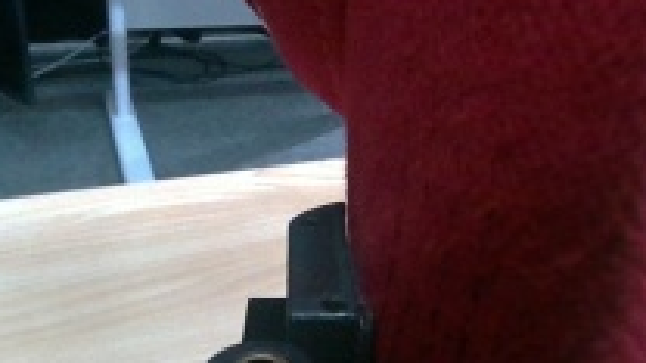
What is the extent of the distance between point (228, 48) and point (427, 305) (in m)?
2.159

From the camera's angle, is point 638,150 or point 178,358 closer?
point 638,150

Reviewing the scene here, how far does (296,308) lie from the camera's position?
0.084m

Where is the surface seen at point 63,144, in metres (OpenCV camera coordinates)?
(-0.608, -0.086, 1.573)

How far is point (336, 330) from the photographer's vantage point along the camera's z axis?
0.083 metres

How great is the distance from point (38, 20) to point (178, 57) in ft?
1.312

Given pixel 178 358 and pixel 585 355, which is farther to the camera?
pixel 178 358

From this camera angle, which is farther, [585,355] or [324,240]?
[324,240]

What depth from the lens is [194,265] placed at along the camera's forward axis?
413 millimetres

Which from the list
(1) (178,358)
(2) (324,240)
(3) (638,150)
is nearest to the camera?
(3) (638,150)

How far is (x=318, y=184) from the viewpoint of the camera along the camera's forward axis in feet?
1.658

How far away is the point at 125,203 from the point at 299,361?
1.327 ft

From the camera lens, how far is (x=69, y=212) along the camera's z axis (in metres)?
0.441

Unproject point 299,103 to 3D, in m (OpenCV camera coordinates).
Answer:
(-0.066, -0.211, 1.895)

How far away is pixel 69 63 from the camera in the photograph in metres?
1.931

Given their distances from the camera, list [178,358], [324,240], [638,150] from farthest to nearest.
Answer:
[178,358], [324,240], [638,150]

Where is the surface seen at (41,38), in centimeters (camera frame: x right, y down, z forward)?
(-80.6, -40.7, 194.7)

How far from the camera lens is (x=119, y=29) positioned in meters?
1.539

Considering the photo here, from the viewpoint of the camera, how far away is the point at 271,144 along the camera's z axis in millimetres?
1690

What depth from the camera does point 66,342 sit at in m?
0.347

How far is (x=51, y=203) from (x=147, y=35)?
1.714m

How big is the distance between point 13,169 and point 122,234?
117.1cm

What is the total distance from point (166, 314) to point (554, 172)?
347 mm
